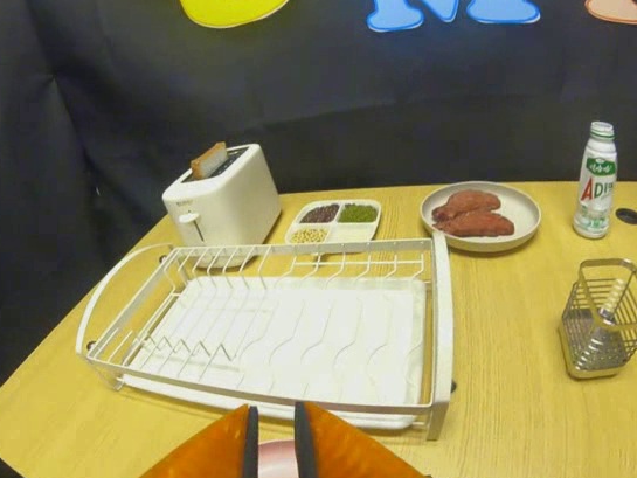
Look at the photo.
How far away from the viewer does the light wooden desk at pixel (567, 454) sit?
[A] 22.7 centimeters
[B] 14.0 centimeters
A
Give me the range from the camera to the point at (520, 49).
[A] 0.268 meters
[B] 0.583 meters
B
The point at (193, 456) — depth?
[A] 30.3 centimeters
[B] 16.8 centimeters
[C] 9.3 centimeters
C
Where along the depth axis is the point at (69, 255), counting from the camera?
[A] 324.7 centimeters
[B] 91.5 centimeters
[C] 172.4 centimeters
B
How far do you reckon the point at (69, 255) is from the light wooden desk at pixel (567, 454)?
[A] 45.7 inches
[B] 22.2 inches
A
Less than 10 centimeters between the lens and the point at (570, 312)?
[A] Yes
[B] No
B
